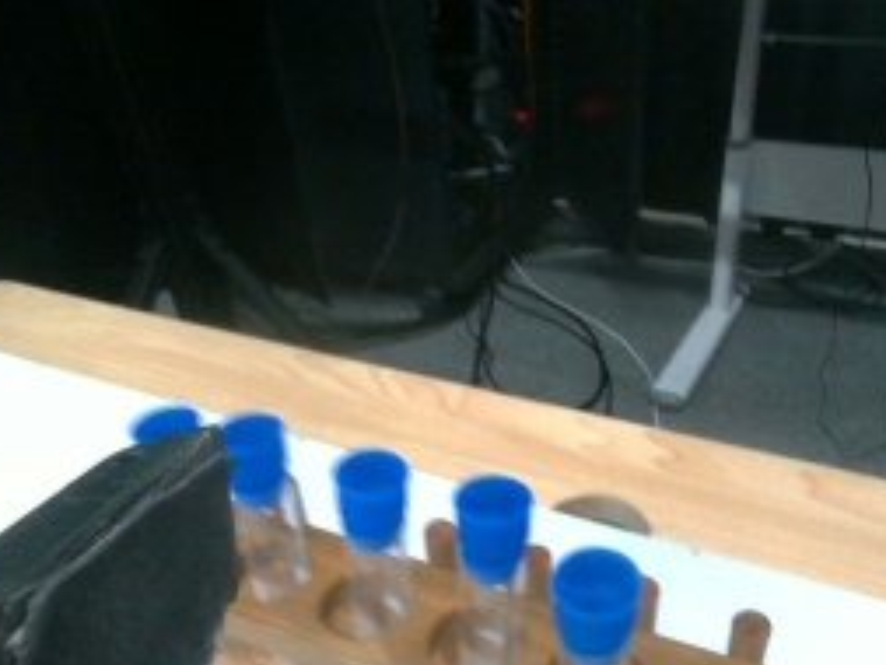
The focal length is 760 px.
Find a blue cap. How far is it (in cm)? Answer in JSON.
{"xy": [597, 579], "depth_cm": 13.9}
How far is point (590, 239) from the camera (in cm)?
208.6
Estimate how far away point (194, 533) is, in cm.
8.0
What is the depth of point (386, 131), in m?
1.462
